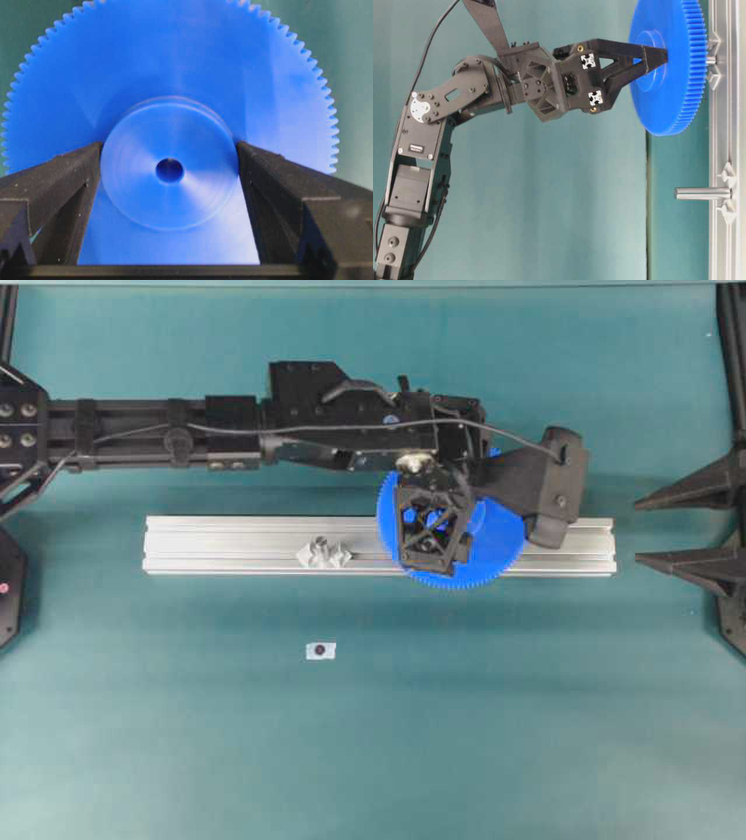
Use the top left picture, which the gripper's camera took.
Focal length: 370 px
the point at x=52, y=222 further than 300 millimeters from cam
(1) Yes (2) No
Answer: 2
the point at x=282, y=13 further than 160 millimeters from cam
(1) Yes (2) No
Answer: 1
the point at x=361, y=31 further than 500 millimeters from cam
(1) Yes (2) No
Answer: 2
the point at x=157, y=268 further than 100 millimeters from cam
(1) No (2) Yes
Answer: 1
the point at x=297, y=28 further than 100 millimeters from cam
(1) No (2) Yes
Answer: 2
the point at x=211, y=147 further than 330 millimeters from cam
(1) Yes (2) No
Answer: 2
